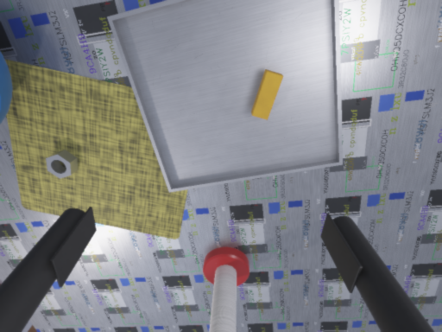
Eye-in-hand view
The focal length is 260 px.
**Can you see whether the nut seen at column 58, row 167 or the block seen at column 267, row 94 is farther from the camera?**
nut

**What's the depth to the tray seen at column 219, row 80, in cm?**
36.3

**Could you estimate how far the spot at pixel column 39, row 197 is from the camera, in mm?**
477

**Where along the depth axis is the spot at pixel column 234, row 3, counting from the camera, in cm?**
32.2

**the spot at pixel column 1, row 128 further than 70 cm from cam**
No.

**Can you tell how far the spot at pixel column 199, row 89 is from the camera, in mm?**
370

